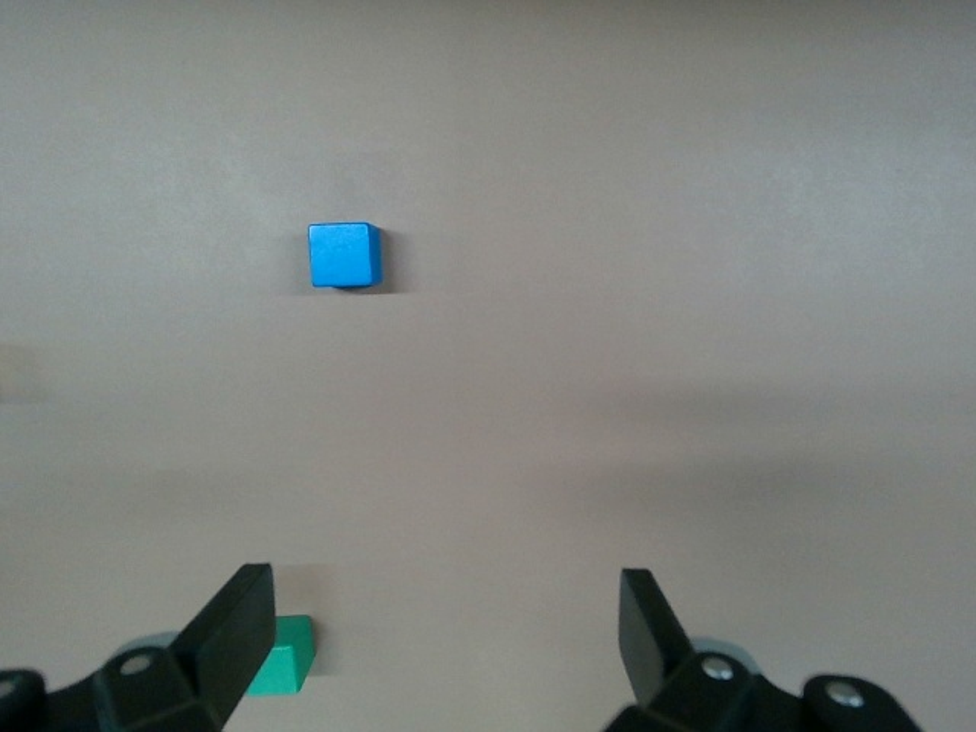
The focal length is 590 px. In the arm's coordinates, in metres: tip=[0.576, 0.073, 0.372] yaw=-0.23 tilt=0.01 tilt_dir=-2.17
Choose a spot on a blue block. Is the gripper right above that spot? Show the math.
Blue block: at (343, 250)
Going straight down, the gripper lands at: (477, 383)
Error right in the image ≈ -0.101 m
Error up in the image ≈ 0.115 m
Image right, in the arm's axes = (cos(yaw), sin(yaw)) = (cos(-0.23), sin(-0.23)) = (0.974, -0.228)
Image up, in the arm's axes = (-sin(yaw), cos(yaw)) = (0.228, 0.974)
Move = error right × image right + error up × image up = -0.101 × (0.974, -0.228) + 0.115 × (0.228, 0.974) = (-0.072, 0.135) m
Target = tip + move = (0.576, 0.073) + (-0.072, 0.135) = (0.504, 0.208) m
Length of the move = √((-0.072)² + 0.135²) = 0.153 m
Lined up (within 0.02 m)? 0.153 ≥ 0.02, so no
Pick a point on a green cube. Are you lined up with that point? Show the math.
Green cube: at (285, 667)
Going straight down, the gripper lands at: (477, 383)
Error right in the image ≈ -0.173 m
Error up in the image ≈ -0.246 m
Image right, in the arm's axes = (cos(yaw), sin(yaw)) = (cos(-0.23), sin(-0.23)) = (0.974, -0.228)
Image up, in the arm's axes = (-sin(yaw), cos(yaw)) = (0.228, 0.974)
Move = error right × image right + error up × image up = -0.173 × (0.974, -0.228) + (-0.246) × (0.228, 0.974) = (-0.225, -0.200) m
Target = tip + move = (0.576, 0.073) + (-0.225, -0.200) = (0.351, -0.127) m
Length of the move = √((-0.225)² + (-0.200)²) = 0.301 m
Lined up (within 0.02 m)? 0.301 ≥ 0.02, so no
